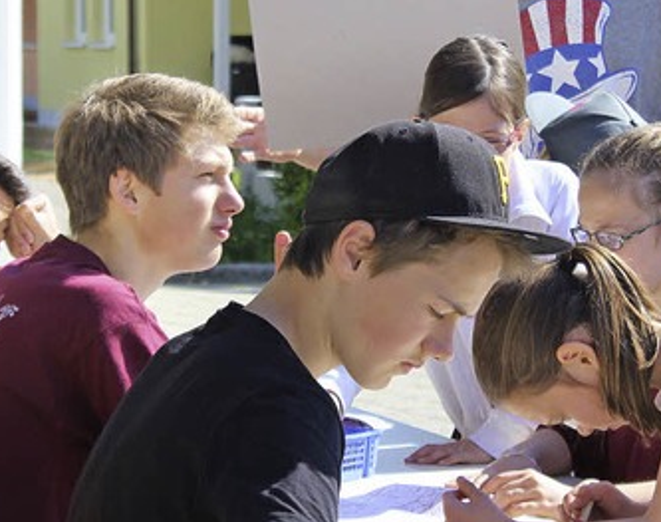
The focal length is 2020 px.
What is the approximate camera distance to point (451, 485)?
359 cm

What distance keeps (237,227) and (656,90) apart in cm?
1190

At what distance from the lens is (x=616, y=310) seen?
297 cm

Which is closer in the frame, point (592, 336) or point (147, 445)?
point (147, 445)

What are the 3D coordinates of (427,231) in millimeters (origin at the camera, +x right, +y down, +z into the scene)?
(111, -34, 2311)

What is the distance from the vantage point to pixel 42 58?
36315 millimetres

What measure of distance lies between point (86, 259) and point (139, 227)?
21cm

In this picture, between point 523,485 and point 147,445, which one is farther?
point 523,485

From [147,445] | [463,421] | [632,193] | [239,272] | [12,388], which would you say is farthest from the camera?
[239,272]

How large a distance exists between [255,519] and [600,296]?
997 millimetres

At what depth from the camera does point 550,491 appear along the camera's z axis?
10.6 ft

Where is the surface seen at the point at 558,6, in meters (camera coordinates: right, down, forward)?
(0.53, -0.59, 4.74)

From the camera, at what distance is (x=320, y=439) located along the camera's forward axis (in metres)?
2.18

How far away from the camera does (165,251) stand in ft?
10.9

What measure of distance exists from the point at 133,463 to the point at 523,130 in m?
2.01

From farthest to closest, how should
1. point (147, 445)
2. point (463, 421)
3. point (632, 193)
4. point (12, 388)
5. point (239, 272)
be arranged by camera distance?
point (239, 272) → point (463, 421) → point (632, 193) → point (12, 388) → point (147, 445)

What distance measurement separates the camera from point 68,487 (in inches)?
115

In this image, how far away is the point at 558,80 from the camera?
15.6ft

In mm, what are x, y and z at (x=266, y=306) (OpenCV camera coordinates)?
(-75, 54, 2386)

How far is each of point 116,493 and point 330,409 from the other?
0.27 meters

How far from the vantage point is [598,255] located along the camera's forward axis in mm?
2990

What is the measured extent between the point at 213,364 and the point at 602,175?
1414 mm

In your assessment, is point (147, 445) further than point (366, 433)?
No
